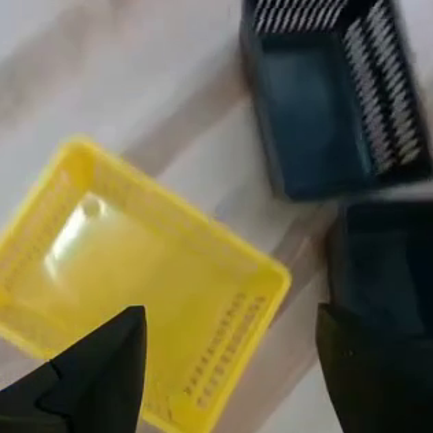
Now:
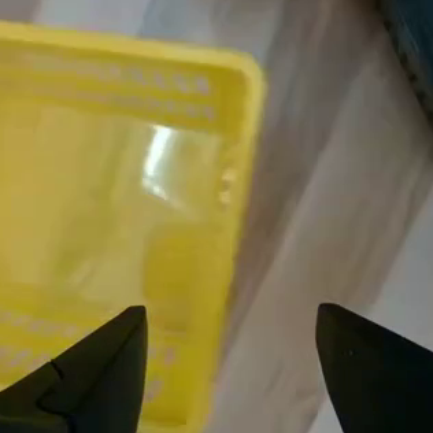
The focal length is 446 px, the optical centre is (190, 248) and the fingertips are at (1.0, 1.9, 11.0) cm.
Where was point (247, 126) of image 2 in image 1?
[273, 304]
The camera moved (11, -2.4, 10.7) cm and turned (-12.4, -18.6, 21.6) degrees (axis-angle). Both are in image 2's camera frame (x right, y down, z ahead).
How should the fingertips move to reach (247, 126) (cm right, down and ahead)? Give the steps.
Match in image 1: (273, 304)
Lens distortion: small
Corrected for the turn = (273, 304) rotated by (12.4, 18.6, -21.6) degrees = (435, 140)
Shift in x = 435 - 247 = 188 px
Pixels from centre = 435 - 190 = 245 px
Depth = (focal length · move right - pixels from centre · move ahead) / shift = (446 · 11 - 245 · 10.7) / 188 = (4906 - 2621.5) / 188 = 2284.5 / 188 = 12.2 cm
Right of the camera = (x - centre x) · depth / focal length = (247 - 190) · 12.2 / 446 = 1.6 cm
Down from the camera = (y - centre y) · depth / focal length = (126 - 248) · 12.2 / 446 = -3.3 cm
From the fingertips = (right, down, depth) - fingertips = (1.6, -3.3, 12.2) - (1.0, 1.9, 11.0) = (0.6, -5.2, 1.2) cm
Is that point where the fingertips would close? no
